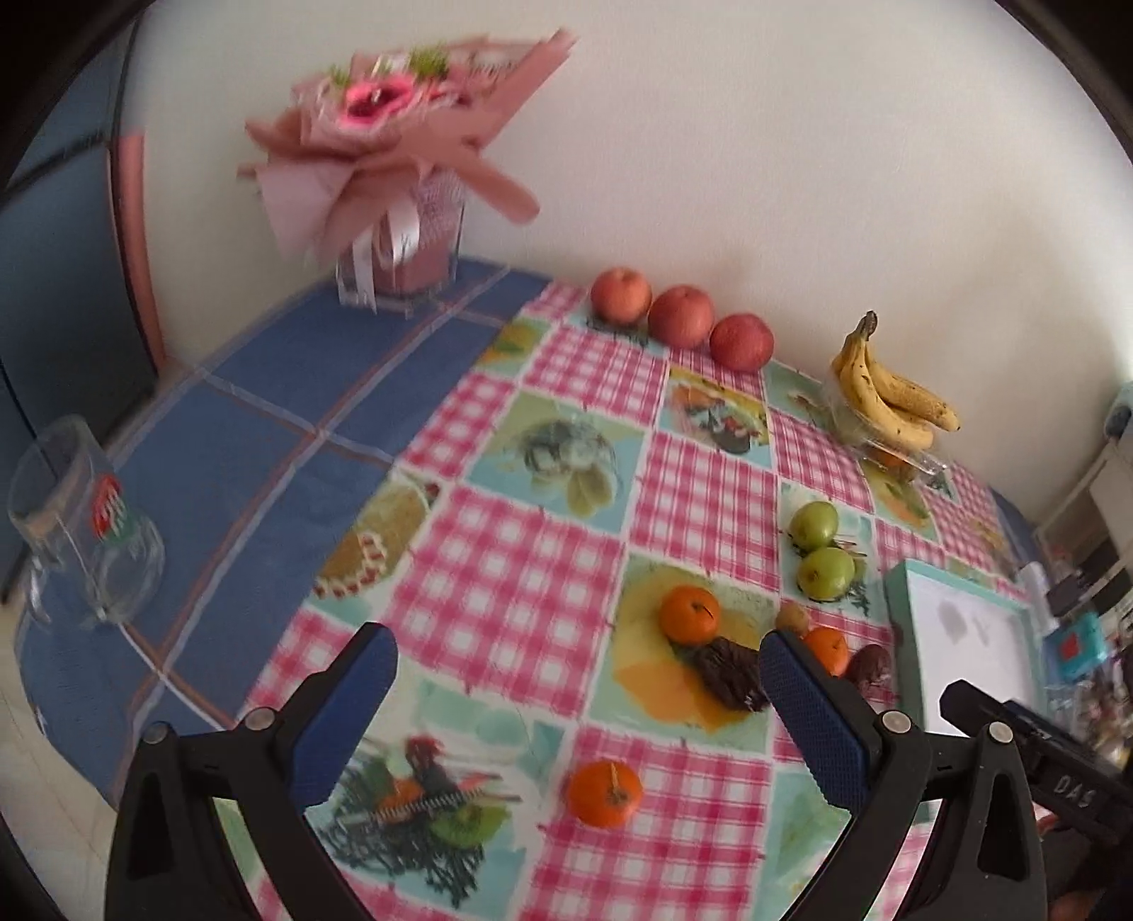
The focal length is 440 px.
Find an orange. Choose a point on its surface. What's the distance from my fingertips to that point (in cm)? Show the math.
Where the fingertips would meet: at (573, 611), depth ≈ 13.1 cm
Orange: at (690, 608), depth ≈ 23.7 cm
Ahead = object depth - fingertip depth = 23.7 - 13.1 = 10.6 cm
Right of the fingertips ≈ 6.7 cm
Down from the fingertips ≈ 2.8 cm
Total distance = √(ahead² + right² + down²) = √(10.6² + 6.7² + 2.8²) = 12.8 cm
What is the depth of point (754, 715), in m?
0.23
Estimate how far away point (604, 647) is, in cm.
24.0
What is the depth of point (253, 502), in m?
0.24
